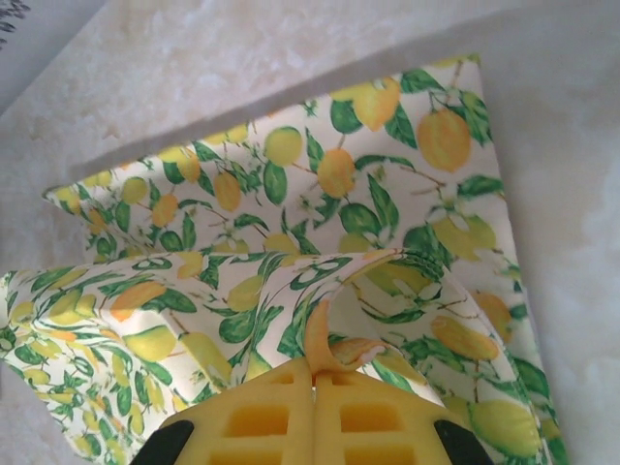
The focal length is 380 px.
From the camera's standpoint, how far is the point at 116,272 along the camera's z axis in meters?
0.19

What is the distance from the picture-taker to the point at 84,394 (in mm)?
275

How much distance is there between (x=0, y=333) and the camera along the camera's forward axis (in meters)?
0.25

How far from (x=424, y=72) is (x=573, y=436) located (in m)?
0.15

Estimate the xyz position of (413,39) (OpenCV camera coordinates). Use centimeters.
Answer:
(4.9, -9.4, 17.9)

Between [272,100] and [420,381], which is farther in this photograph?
[272,100]

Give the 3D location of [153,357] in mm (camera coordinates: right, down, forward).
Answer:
(-64, 49, 154)

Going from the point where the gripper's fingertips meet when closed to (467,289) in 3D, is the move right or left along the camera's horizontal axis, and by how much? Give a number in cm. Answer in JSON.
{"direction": "right", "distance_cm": 6.4}

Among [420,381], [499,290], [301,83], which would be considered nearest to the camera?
[420,381]

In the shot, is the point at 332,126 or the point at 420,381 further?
the point at 332,126

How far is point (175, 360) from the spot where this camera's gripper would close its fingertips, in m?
0.08

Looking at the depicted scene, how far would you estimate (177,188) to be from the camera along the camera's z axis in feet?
0.83

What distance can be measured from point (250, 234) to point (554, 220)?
0.501ft

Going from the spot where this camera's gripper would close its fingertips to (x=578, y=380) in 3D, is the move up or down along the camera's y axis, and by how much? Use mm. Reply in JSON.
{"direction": "down", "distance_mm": 20}

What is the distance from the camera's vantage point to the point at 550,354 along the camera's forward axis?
0.15m

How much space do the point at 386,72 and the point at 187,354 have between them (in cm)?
15.8

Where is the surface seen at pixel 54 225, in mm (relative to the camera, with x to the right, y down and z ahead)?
(-271, -12, 400)

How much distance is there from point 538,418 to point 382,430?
113mm

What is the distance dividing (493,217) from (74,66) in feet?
1.33

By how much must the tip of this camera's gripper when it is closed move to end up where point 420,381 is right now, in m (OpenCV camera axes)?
(0.036, 0.013, 0.033)

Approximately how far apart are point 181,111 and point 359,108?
0.16 m

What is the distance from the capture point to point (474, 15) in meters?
0.16

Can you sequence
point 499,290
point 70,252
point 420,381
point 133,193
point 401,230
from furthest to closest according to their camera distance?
point 70,252 → point 133,193 → point 401,230 → point 499,290 → point 420,381

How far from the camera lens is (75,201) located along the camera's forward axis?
1.070 feet

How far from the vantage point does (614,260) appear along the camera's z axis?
0.455 ft

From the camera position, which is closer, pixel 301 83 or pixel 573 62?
pixel 573 62

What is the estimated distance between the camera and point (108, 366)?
245 mm
